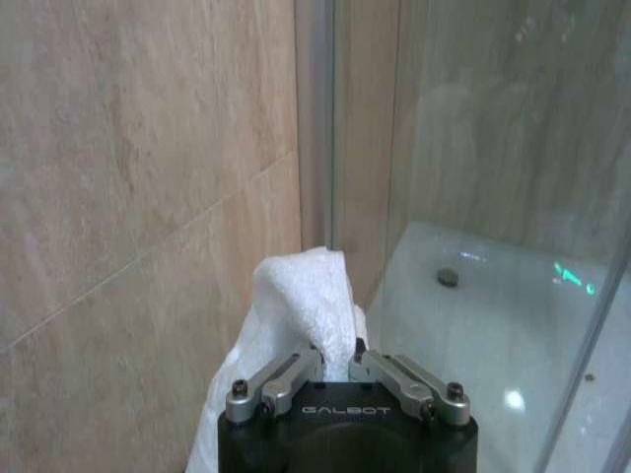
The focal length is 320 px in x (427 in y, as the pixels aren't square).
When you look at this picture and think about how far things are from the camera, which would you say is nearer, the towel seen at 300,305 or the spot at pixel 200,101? towel seen at 300,305
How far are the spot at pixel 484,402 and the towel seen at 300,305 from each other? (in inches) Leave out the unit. 15.5
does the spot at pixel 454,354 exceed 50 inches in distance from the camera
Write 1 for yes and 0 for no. 0
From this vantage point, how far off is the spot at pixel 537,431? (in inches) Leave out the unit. 16.4
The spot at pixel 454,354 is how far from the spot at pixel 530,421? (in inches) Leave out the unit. 4.3
